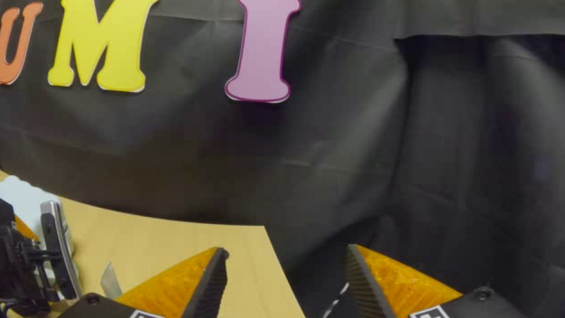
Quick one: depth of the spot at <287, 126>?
About 70.5 centimetres.
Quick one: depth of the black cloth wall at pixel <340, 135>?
About 75.4 centimetres.
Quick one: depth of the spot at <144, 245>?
About 57.6 centimetres.
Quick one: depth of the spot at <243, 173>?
About 71.3 centimetres.
